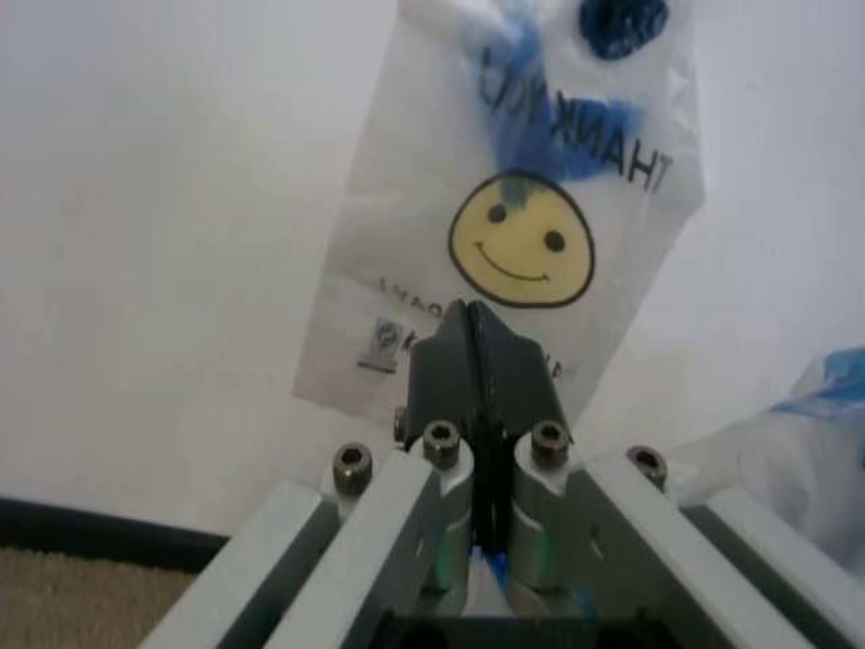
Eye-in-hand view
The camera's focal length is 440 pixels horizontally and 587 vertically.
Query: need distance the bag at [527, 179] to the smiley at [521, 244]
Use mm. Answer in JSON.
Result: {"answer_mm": 41}
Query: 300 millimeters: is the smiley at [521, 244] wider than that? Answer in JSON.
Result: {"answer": false}
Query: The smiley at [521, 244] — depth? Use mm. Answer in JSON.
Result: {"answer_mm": 348}
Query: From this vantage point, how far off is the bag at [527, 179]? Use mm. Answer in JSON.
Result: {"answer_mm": 324}
